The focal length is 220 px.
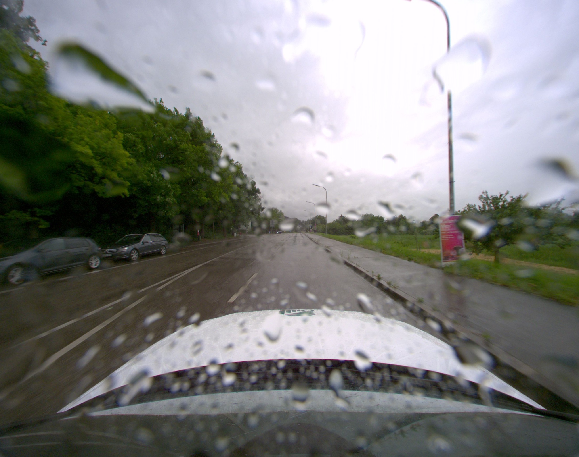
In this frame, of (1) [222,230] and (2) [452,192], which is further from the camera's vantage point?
(1) [222,230]

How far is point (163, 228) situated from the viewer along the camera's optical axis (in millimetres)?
27110

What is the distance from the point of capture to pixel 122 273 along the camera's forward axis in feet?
26.3

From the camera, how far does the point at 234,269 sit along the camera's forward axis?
321 inches

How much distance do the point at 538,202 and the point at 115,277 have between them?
26920 mm

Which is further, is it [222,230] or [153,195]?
[222,230]

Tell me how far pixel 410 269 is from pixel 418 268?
0.88 ft

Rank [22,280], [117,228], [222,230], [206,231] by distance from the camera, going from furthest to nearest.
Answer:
[222,230]
[206,231]
[117,228]
[22,280]

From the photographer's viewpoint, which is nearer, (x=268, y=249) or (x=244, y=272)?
(x=244, y=272)

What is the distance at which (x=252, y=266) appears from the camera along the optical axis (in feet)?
29.1

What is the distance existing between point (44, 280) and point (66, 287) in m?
2.01

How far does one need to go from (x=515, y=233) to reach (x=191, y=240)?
1357 inches

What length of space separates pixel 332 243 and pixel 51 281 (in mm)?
17186

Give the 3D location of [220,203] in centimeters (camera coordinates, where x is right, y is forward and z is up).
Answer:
(-813, 2423, 266)

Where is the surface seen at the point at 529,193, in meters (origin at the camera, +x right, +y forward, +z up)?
(18.38, 16.86, 2.61)

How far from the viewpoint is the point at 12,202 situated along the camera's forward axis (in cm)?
1620

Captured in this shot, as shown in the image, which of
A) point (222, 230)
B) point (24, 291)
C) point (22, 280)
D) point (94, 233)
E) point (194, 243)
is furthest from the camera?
point (222, 230)

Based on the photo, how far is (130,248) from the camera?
37.6 ft

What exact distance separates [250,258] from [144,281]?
5.26 m

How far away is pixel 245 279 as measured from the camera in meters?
6.53

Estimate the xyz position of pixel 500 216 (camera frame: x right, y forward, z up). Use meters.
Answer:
(17.07, 17.91, 0.84)

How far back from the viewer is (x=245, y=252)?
561 inches

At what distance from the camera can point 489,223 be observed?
714 inches
